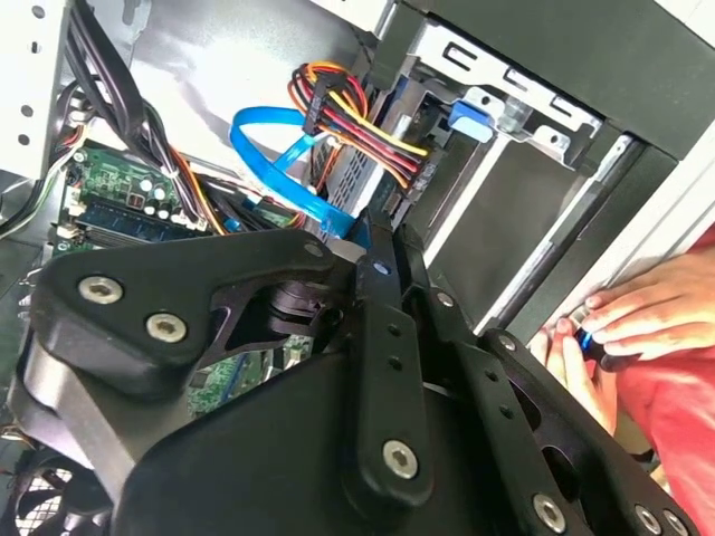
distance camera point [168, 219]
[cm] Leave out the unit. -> 31.4
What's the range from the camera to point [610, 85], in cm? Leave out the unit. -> 15.5
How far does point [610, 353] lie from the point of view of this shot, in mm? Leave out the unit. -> 429
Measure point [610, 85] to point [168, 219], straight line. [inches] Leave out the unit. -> 10.9
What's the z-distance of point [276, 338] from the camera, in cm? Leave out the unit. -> 11.3
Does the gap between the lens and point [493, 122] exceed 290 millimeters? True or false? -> False.
